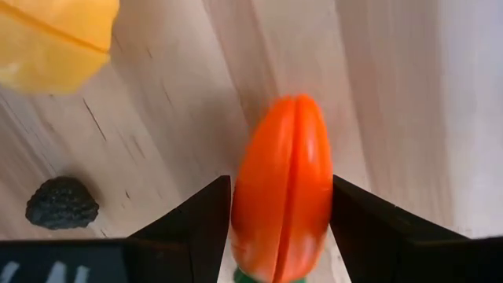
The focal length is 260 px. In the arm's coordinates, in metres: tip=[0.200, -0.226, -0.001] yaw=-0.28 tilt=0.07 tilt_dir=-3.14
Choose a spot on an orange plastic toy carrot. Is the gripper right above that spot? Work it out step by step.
Orange plastic toy carrot: pixel (281, 203)
Spot straight below the gripper: (281, 185)
Offset right in the image: about -0.001 m
Offset up in the image: about 0.008 m (as if seen from straight overhead; perspective puts the point's pixel below the landing spot)
Image right, in the arm's axes = (cos(yaw), sin(yaw)) = (cos(-0.28), sin(-0.28)) = (0.961, -0.276)
Image up, in the arm's axes = (-sin(yaw), cos(yaw)) = (0.276, 0.961)
Move = offset right * image right + offset up * image up = -0.001 * (0.961, -0.276) + 0.008 * (0.276, 0.961) = (0.001, 0.008) m
New position = tip + move = (0.200, -0.226) + (0.001, 0.008) = (0.201, -0.218) m
Distance to move = sqrt(0.001^2 + 0.008^2) = 0.008 m
Lined up (within 0.02 m)? 0.008 < 0.02, so yes
